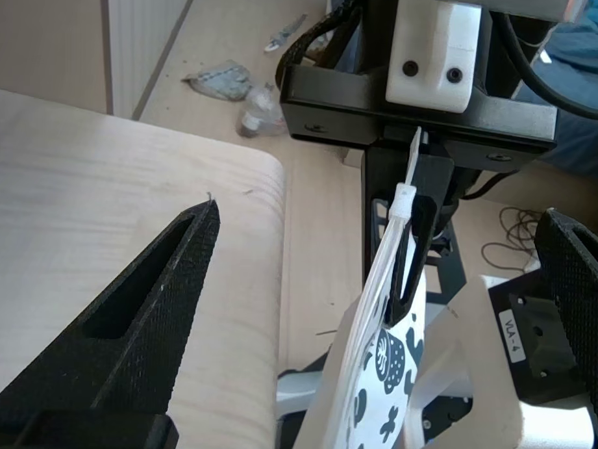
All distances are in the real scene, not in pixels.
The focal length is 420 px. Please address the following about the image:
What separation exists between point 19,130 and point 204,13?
2001 mm

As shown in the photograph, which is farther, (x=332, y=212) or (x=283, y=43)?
(x=283, y=43)

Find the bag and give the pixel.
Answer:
[376,375]

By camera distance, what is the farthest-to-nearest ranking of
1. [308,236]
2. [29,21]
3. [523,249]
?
[523,249], [308,236], [29,21]

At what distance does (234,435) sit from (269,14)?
7.997ft

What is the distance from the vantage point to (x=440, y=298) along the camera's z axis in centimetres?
59.1

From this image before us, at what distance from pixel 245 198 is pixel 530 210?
1787 millimetres

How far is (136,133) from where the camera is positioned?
43.6 cm

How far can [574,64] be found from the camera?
5.261ft

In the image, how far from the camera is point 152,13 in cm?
150.6

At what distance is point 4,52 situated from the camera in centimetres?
40.6

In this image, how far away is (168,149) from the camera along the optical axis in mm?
432

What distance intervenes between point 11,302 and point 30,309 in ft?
0.040

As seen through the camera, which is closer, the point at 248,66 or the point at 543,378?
the point at 543,378

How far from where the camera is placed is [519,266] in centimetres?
157.6

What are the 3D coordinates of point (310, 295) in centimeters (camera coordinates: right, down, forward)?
(3.7, 21.4, 126.4)

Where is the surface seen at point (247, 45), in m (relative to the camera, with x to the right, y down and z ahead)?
(-0.240, -0.856, 2.074)

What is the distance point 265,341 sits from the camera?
33.2 centimetres
